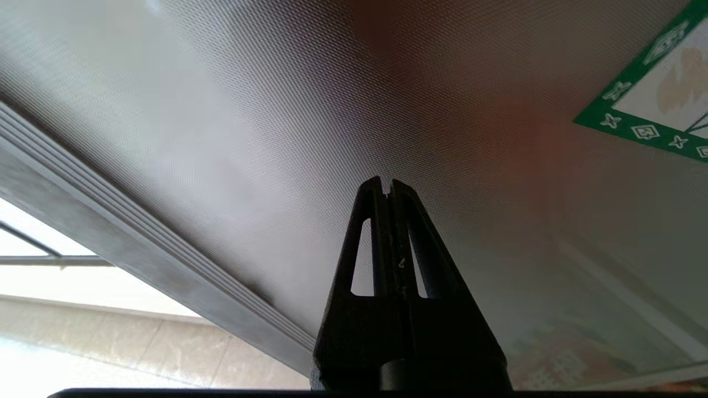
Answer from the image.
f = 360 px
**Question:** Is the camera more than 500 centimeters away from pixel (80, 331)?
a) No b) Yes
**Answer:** a)

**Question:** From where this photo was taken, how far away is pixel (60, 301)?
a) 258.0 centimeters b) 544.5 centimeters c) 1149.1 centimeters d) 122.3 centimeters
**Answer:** a)

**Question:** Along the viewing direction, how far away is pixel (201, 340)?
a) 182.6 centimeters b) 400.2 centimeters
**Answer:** a)

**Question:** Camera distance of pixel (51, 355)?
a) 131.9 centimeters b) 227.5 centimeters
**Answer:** b)

